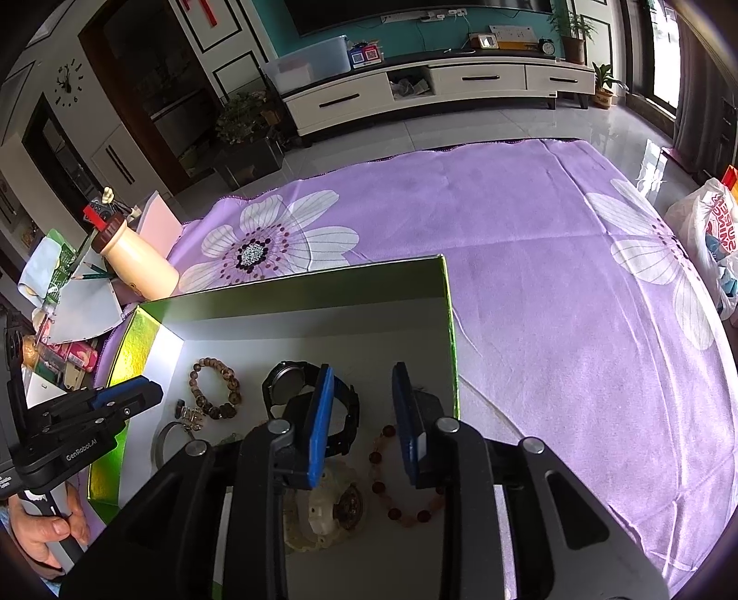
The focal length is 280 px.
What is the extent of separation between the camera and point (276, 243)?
31.3cm

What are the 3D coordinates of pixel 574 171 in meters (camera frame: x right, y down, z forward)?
(0.259, -0.159, 0.252)

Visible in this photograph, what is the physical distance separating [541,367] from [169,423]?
0.315 meters

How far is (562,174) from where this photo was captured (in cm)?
25.3

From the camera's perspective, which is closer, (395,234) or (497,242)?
(497,242)

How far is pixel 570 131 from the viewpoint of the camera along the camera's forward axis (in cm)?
106.1

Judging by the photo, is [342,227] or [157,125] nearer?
[342,227]

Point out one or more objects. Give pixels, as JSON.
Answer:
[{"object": "round dial", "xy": [295, 390]}, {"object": "pink bead bracelet", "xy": [396, 489]}]

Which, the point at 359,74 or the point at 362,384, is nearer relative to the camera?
the point at 362,384

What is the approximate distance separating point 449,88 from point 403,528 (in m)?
1.786

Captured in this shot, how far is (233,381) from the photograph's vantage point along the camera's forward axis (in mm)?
207

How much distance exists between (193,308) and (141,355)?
0.089 meters

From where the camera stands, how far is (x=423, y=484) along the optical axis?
66 millimetres

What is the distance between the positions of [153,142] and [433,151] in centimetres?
263.5

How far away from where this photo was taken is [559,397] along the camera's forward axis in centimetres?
14.2

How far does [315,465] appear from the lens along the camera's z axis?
69 mm

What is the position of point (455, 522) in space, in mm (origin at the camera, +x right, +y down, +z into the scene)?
(19, 46, 44)

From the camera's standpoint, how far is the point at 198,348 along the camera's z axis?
25.2 centimetres
